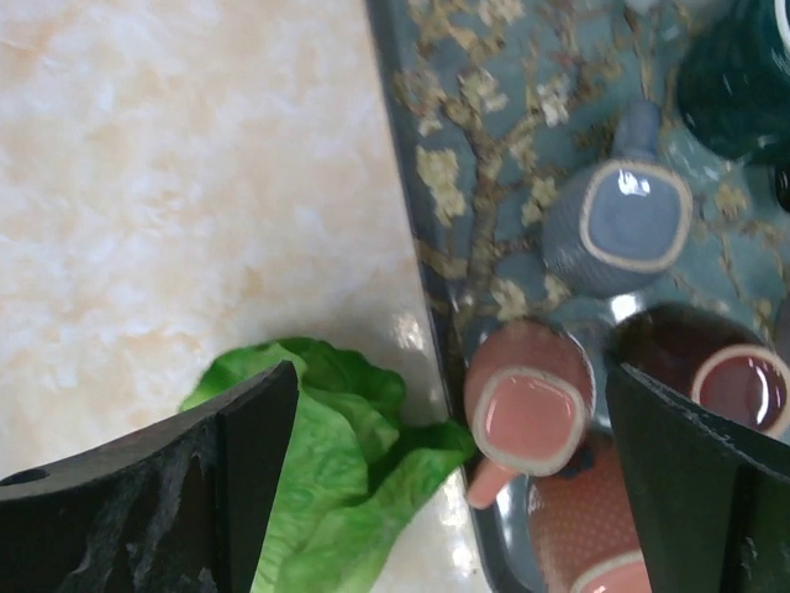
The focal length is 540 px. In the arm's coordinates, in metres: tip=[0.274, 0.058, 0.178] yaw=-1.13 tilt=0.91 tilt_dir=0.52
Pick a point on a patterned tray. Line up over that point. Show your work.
Patterned tray: pixel (514, 74)
Going straight down, the gripper lands at: (478, 350)
Gap right in the image: about 0.017 m
Gap up in the image: about 0.153 m
Image right, in the arm's axes = (cos(yaw), sin(yaw)) = (cos(-1.13), sin(-1.13)) = (0.427, -0.904)
Image up, in the arm's axes = (-sin(yaw), cos(yaw)) = (0.904, 0.427)
Move = gap right * image right + gap up * image up = 0.017 * (0.427, -0.904) + 0.153 * (0.904, 0.427) = (0.146, 0.050) m
New position = tip + move = (0.274, 0.058) + (0.146, 0.050) = (0.420, 0.108) m
Distance to move = sqrt(0.146^2 + 0.050^2) = 0.154 m
Already lined up (within 0.02 m)? 0.154 >= 0.02, so no
